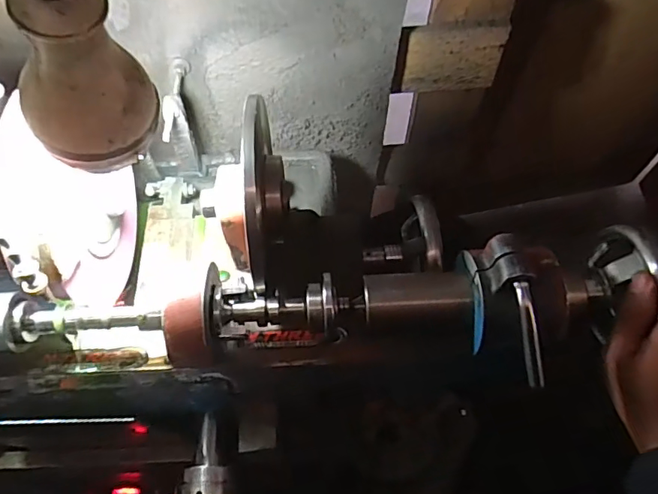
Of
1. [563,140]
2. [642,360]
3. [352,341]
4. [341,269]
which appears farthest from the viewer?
[563,140]

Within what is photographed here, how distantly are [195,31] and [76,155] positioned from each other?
0.371 meters

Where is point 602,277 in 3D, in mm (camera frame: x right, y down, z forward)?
(207, 23, 397)

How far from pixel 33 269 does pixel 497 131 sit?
94.8 centimetres

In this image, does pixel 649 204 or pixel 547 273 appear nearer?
pixel 547 273

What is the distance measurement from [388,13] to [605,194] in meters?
0.932

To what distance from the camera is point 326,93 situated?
0.700 meters

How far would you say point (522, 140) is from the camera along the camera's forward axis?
3.557ft

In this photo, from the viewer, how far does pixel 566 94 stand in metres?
1.059

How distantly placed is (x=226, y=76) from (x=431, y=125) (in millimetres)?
443

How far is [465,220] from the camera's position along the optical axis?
3.393 feet

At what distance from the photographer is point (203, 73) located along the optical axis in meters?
0.659

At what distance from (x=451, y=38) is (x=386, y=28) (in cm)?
10.1

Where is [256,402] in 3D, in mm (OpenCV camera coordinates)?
(-67, 142, 471)

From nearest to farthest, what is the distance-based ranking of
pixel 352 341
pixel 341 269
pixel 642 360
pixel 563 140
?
pixel 642 360
pixel 352 341
pixel 341 269
pixel 563 140

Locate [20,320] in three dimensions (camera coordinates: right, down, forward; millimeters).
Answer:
(-240, 57, 391)

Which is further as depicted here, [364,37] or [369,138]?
[369,138]

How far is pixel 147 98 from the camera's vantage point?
1.011 feet

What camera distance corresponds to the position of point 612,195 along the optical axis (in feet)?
4.222

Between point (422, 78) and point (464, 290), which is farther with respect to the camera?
point (422, 78)

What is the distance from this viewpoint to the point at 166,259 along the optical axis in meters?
0.546

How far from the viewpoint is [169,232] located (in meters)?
0.565

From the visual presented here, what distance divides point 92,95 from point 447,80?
552 millimetres
